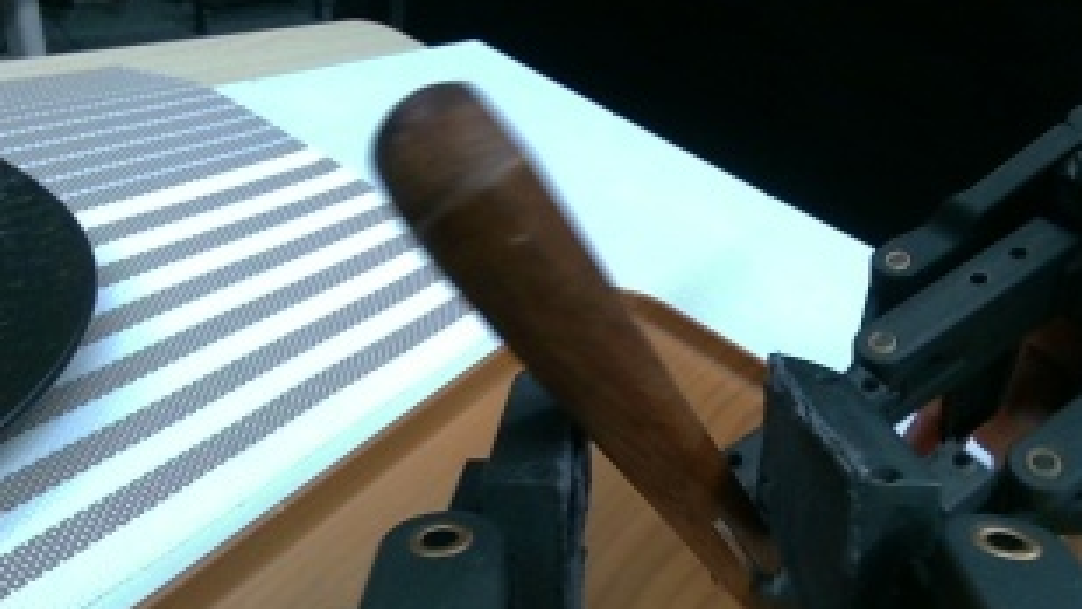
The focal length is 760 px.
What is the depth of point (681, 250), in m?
0.41
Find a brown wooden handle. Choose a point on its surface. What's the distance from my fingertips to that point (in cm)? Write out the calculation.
Where the fingertips would meet: at (678, 414), depth ~ 11.2 cm
Brown wooden handle: at (470, 197), depth ~ 5.6 cm
Ahead = object depth - fingertip depth = 5.6 - 11.2 = -5.6 cm
Right of the fingertips ~ -2.1 cm
Down from the fingertips ~ -1.9 cm
Distance = sqrt(ahead**2 + right**2 + down**2) = sqrt((-5.6)**2 + (-2.1)**2 + (-1.9)**2) = 6.3 cm
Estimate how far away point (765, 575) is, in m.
0.12
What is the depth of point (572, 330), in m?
0.07
